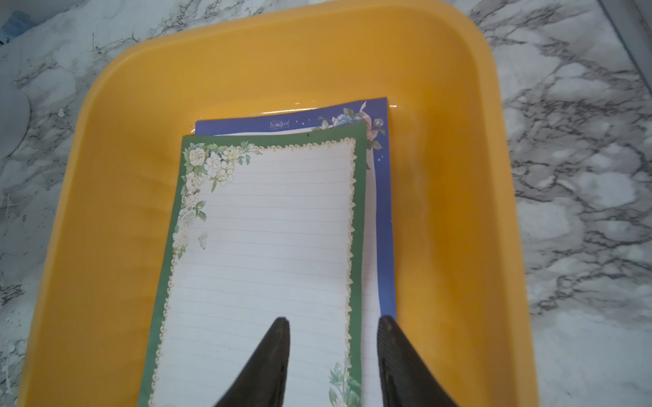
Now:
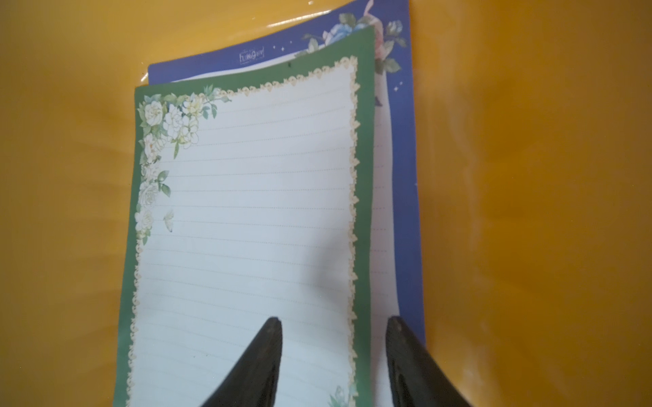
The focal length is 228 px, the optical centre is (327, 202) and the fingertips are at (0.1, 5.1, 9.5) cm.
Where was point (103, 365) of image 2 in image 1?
[132, 362]
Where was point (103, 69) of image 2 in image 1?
[164, 123]
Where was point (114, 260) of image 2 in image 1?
[152, 272]
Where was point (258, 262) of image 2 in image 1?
[275, 272]
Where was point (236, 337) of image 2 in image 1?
[253, 332]
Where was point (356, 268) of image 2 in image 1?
[352, 275]
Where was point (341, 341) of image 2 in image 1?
[339, 328]
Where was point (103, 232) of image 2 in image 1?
[144, 247]
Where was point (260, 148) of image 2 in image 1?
[283, 189]
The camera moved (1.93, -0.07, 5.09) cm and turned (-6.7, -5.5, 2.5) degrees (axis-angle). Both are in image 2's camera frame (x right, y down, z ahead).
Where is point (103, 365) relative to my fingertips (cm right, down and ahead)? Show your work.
In image 1: (132, 362)
Lens distortion: small
With the camera's turn undone = (132, 362) rotated by (6.7, 5.5, -2.5) degrees = (184, 323)
Parallax in x = 184 - 103 = 81 px
Pixels from centre = 184 - 327 = -143 px
Depth = (focal length * move right - pixels from centre * move ahead) / parallax = (228 * 1.93 - (-143) * 5.09) / 81 = (440.04 - (-727.87)) / 81 = 1167.91 / 81 = 14.4 cm
Right of the camera ~ -14.2 cm
Down from the camera ~ 9.6 cm
Offset = (right, down, depth) - fingertips = (-14.2, 9.6, 14.4) - (0.1, 5.1, 9.5) = (-14.3, 4.5, 4.9) cm
Would the fingertips close on that exact spot? no
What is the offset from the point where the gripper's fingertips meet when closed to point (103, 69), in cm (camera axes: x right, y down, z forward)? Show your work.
In image 1: (164, 123)
Lens distortion: small
With the camera's turn undone = (164, 123) rotated by (6.7, 5.5, -2.5) degrees = (185, 105)
Parallax in x = 185 - 103 = 82 px
Pixels from centre = 185 - 327 = -142 px
Depth = (focal length * move right - pixels from centre * move ahead) / parallax = (228 * 1.93 - (-142) * 5.09) / 82 = (440.04 - (-722.78)) / 82 = 1162.82 / 82 = 14.2 cm
Right of the camera ~ -14.0 cm
Down from the camera ~ -7.8 cm
Offset = (right, down, depth) - fingertips = (-14.0, -7.8, 14.2) - (0.1, 5.1, 9.5) = (-14.1, -12.9, 4.7) cm
Would the fingertips close on that exact spot? no
